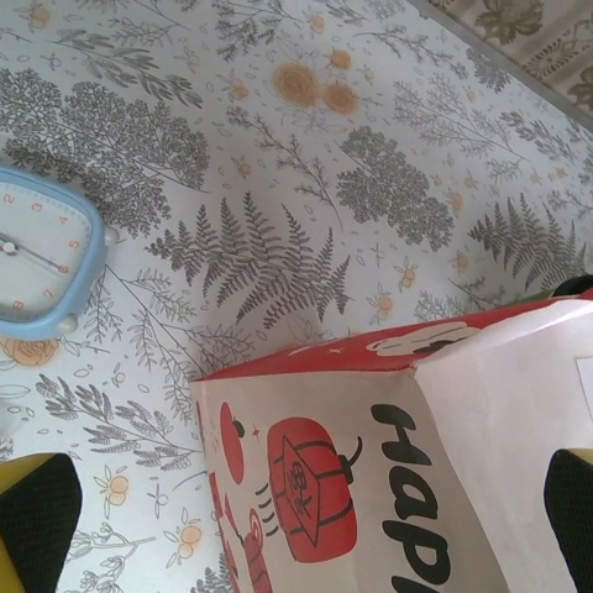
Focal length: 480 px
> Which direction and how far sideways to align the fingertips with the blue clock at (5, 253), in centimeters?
left: 17.2
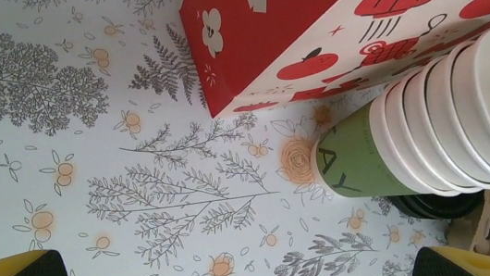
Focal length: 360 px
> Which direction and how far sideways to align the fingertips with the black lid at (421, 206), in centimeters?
right: 17.2
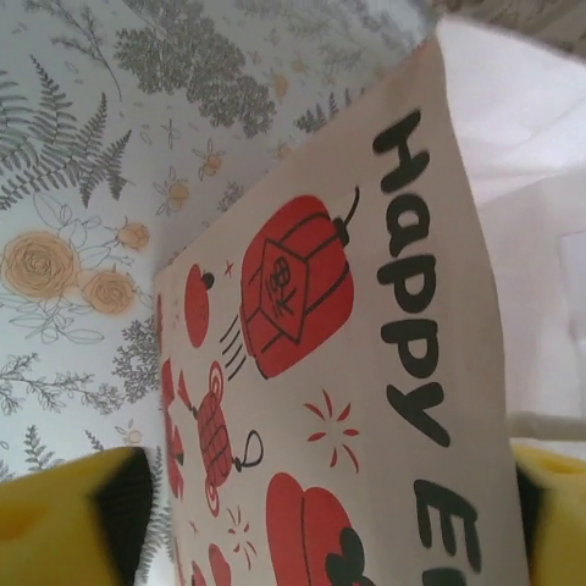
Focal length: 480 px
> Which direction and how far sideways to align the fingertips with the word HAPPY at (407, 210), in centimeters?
right: 1.5
